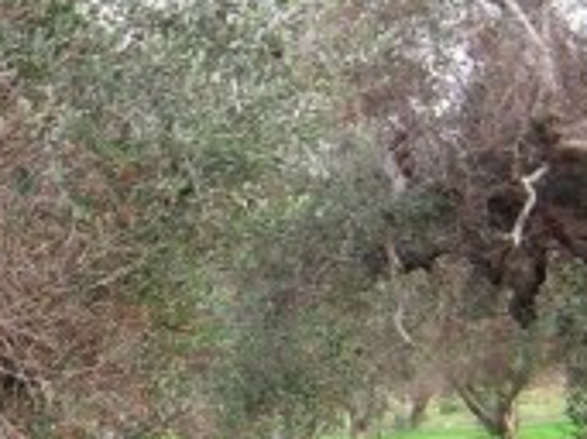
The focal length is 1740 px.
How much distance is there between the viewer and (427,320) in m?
21.7

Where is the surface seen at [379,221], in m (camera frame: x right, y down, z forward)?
(0.88, 0.02, 18.34)

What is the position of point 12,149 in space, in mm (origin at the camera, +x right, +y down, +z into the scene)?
(-1220, -307, 7471)

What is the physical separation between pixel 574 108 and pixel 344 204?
2496 millimetres

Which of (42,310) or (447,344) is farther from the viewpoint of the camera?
(447,344)

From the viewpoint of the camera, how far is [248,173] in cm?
972

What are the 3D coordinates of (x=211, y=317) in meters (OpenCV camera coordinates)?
(-0.50, 0.59, 10.53)

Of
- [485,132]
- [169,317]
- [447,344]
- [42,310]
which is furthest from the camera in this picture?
[447,344]

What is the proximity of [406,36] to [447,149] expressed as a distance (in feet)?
4.08

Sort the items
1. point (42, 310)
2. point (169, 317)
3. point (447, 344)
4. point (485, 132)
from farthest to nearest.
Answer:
point (447, 344) → point (485, 132) → point (169, 317) → point (42, 310)

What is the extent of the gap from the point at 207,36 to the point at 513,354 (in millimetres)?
19889

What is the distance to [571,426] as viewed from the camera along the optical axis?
74.4ft

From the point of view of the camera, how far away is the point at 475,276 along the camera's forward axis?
2071cm

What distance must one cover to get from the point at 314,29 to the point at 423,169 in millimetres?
6430

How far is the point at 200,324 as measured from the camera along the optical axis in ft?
32.5

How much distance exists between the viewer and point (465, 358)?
27690 millimetres

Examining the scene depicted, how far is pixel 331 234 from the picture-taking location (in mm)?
18618

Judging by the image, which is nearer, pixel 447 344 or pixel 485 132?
pixel 485 132

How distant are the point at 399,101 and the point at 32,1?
1000 centimetres

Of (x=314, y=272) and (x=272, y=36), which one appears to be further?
(x=314, y=272)

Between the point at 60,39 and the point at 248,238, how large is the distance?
8.61 feet

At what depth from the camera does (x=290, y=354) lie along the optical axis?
67.2ft

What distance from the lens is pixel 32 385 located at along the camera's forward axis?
24.6 ft
